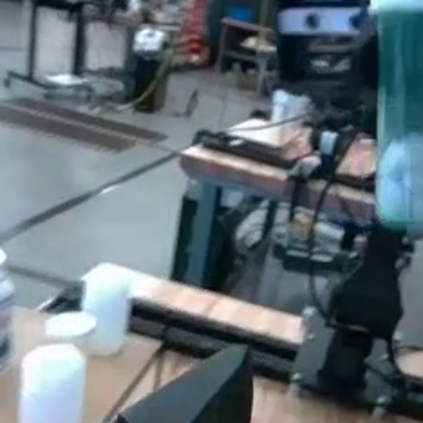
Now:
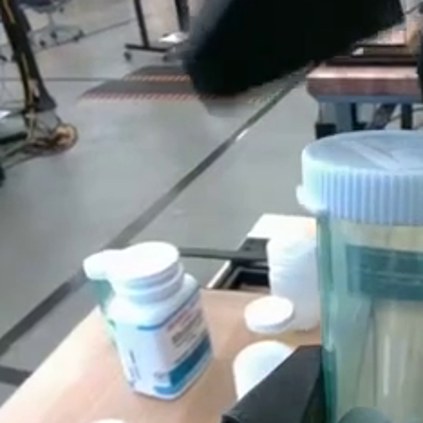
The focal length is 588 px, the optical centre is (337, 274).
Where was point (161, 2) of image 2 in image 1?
[59, 42]
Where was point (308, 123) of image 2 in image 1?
[176, 195]
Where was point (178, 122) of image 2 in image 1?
[43, 160]
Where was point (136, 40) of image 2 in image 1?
[20, 69]
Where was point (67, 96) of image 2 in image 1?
out of view
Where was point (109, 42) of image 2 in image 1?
out of view
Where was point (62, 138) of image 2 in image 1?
out of view
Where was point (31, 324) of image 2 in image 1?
out of view
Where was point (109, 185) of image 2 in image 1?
out of view
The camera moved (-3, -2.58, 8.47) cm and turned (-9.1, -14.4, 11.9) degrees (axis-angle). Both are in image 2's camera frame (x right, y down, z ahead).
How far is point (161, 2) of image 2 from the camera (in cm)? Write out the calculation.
Match in image 1: (59, 42)
Lens distortion: small
With the camera's turn undone = (59, 42) rotated by (9.1, 14.4, -11.9) degrees = (162, 2)
Disparity in x = 162 - 161 = 1 px, too small to triangulate
Estimated depth ≈ 556.7 cm
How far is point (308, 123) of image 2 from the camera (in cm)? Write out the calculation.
Match in image 1: (176, 195)
Lens distortion: small
With the camera's turn undone = (176, 195) rotated by (9.1, 14.4, -11.9) degrees = (302, 122)
Disparity in x = 302 - 308 = -6 px, too small to triangulate
Estimated depth ≈ 378.4 cm
